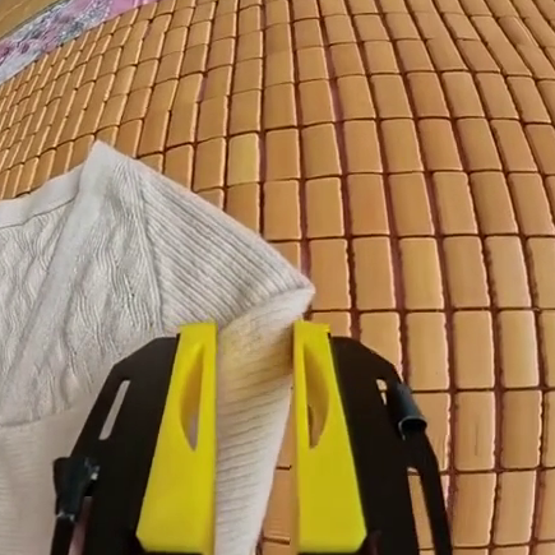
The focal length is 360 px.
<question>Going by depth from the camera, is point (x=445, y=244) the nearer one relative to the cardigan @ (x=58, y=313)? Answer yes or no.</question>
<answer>Yes.</answer>
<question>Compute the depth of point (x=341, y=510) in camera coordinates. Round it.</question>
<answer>The camera is 6 centimeters from point (x=341, y=510).</answer>
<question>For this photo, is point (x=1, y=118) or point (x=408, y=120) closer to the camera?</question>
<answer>Point (x=408, y=120) is closer.</answer>
